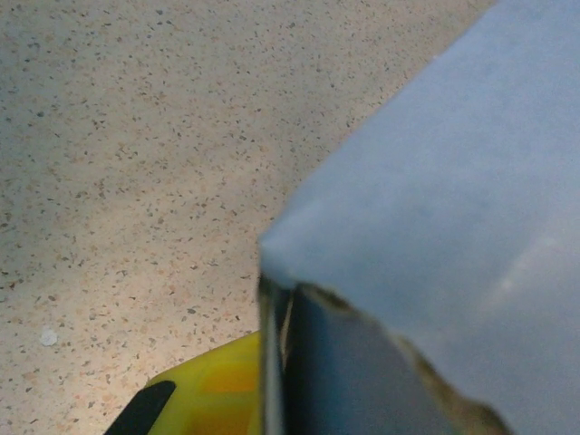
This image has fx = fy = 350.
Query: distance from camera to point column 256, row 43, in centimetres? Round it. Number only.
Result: 28
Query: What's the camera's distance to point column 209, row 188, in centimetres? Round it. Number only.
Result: 24
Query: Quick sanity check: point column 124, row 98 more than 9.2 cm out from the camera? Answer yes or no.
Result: Yes
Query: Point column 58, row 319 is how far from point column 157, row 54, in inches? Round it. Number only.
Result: 7
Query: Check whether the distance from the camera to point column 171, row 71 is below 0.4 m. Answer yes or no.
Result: Yes
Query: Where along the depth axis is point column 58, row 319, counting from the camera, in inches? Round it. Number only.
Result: 7
